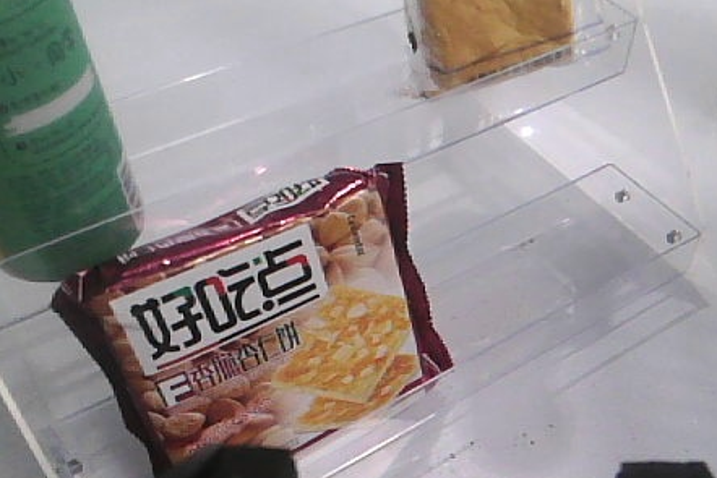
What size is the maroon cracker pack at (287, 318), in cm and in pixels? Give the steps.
Actual span ≈ 13.5 cm
Endpoints: (115, 390), (413, 267)
Apparent span = √((413 - 115)² + (390 - 267)²) = 322 px
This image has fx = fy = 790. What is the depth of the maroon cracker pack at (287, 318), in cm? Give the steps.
Distance from the camera = focal length · actual span / apparent span = 790 · 13.5 / 322 = 33.1 cm
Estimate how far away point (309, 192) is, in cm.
32.9
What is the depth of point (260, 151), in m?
0.544
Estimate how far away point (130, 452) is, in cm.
38.9
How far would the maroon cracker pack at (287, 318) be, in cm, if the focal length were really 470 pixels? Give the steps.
Distance from the camera = focal length · actual span / apparent span = 470 · 13.5 / 322 = 19.7 cm
